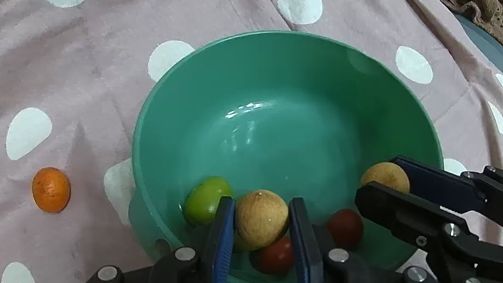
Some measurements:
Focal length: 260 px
If this photo were printed on thin paper and viewed through the back against a light, would the red tomato seen at (345, 223) appear to the right or left of the round tan fruit seen at (260, 210)?
=> left
Which side edge of the image does the round tan fruit seen at (260, 210) manage to be nearer to than the large orange seen at (51, 189), left or right?
=> right
If both were the same real size, which would look bigger in the photo: the round tan fruit seen at (260, 210) or the large orange seen at (51, 189)?
=> the round tan fruit
In a depth map where nearer surfaces are rendered brighter, which of the round tan fruit seen at (260, 210) or the large orange seen at (51, 189) would appear brighter?
=> the round tan fruit
If paper is unrolled rightward across the image from beyond both, which of the large orange seen at (51, 189) or the red tomato seen at (345, 223) vanishes under it second?
=> the red tomato
